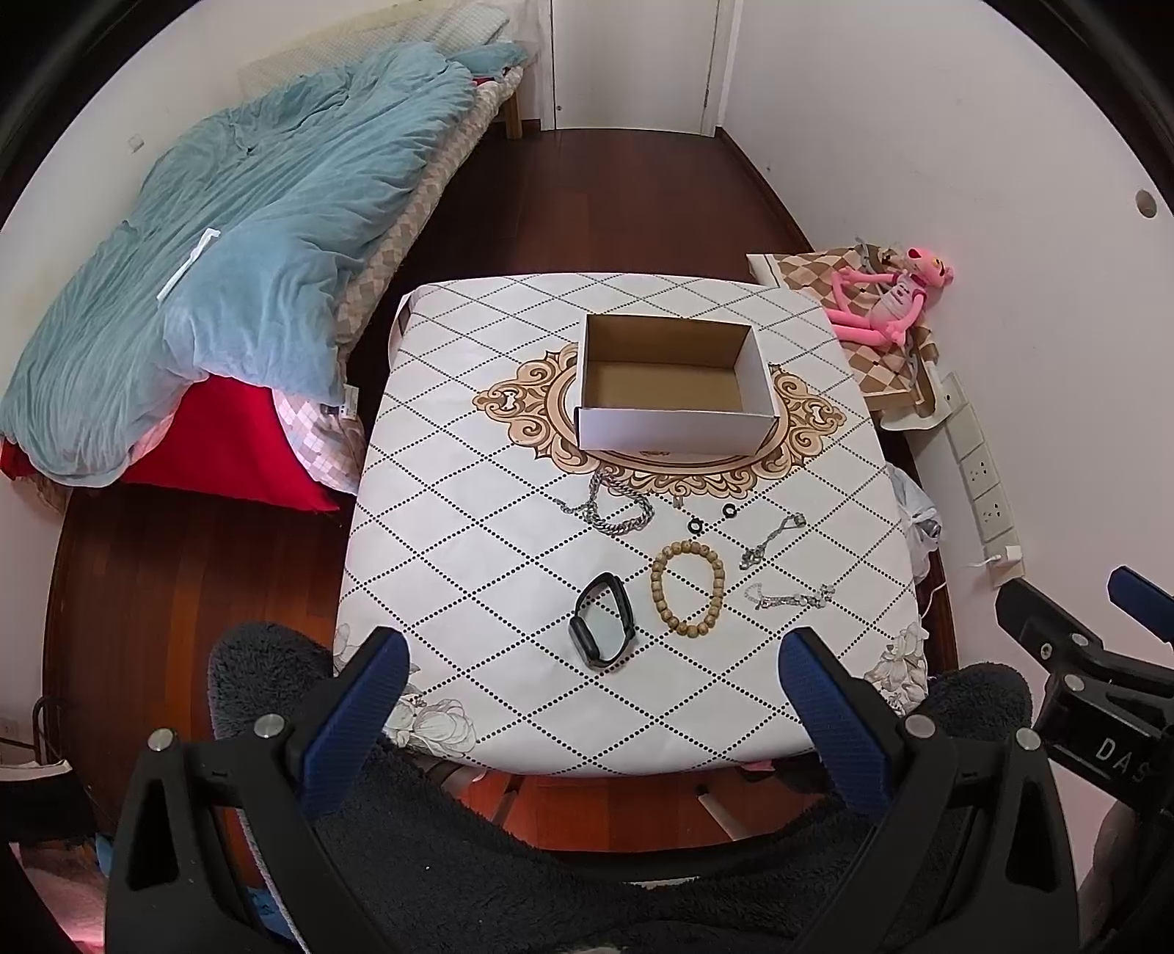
With columns numbered from the right edge, is the column shift that would bring the pink plush toy to the centre positive or negative? Format: JSON
Answer: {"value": "positive"}
Placing cropped thumbnails of the black watch and the pink plush toy side by side in their original left-to-right order, which would be at the left end, the black watch or the pink plush toy? Format: JSON
Answer: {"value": "the black watch"}
Would a depth camera at this viewpoint give the pink plush toy a greater depth reading than the black watch? Format: JSON
Answer: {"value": "yes"}
